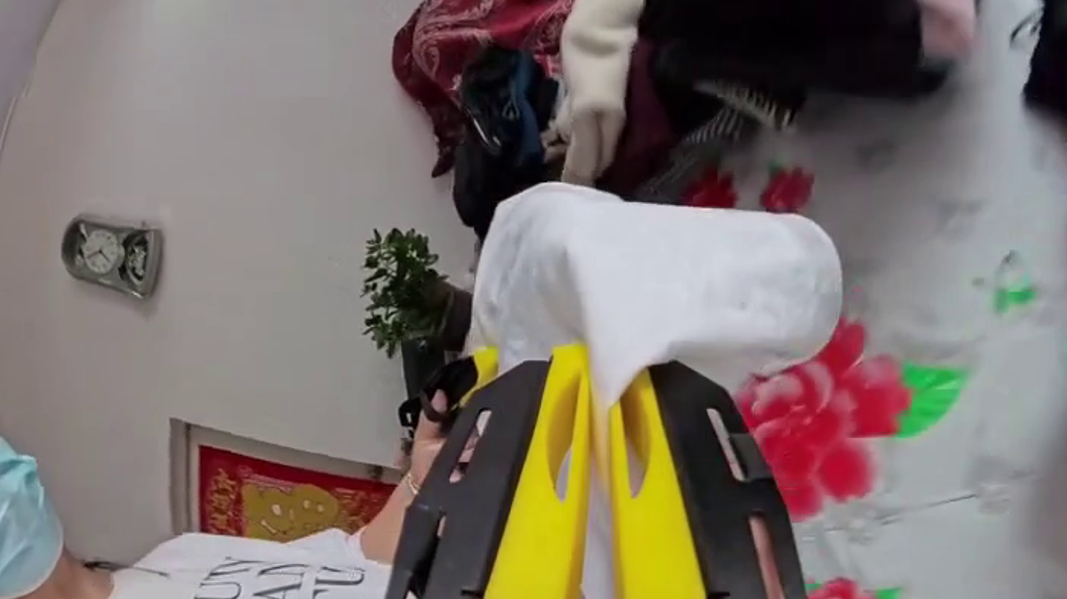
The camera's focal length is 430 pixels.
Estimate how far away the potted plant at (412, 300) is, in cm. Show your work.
True span ≈ 27.0 cm
Edge pixels: (366, 334), (445, 278)
Apparent span = √((445 − 366)² + (334 − 278)²) = 97 px
Distance from the camera = focal length × true span / apparent span = 430 × 27.0 / 97 = 119.7 cm
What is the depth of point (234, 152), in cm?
112.1
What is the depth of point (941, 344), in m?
0.244
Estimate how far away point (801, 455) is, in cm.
33.0
